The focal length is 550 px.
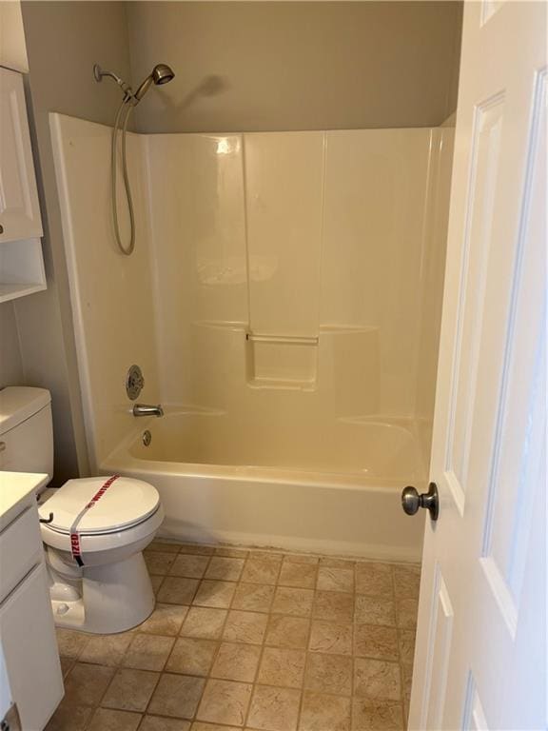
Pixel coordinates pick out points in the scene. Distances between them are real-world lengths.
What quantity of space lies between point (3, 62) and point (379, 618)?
2303mm

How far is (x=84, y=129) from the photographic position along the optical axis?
7.04 ft

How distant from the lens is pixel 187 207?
2.80 metres

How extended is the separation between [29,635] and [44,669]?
0.46 feet

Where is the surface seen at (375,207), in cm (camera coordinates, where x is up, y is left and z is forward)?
(75, -48, 263)

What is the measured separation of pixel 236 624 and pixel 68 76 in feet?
6.90

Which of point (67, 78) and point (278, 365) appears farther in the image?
point (278, 365)

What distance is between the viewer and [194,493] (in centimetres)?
236

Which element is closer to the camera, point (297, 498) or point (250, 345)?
point (297, 498)

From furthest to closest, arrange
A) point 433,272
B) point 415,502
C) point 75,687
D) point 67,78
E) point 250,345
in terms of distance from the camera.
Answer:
point 250,345
point 433,272
point 67,78
point 75,687
point 415,502

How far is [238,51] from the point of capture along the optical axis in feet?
8.46

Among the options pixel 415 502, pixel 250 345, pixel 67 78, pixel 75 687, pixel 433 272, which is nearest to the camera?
pixel 415 502

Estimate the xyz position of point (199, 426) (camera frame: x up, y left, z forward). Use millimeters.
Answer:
(-333, 405, 3004)

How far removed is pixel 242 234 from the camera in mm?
2785

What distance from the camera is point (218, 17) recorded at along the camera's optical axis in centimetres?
254

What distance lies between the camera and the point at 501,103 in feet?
2.32

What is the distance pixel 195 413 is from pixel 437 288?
1.43m

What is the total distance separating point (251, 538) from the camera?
2391 mm

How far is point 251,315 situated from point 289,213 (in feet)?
1.81

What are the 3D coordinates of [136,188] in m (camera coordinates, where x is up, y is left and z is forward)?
(0.86, 0.67, 2.69)

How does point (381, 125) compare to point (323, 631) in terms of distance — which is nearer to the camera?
point (323, 631)

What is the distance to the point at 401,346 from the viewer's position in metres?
2.78

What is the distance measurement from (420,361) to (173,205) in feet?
4.80
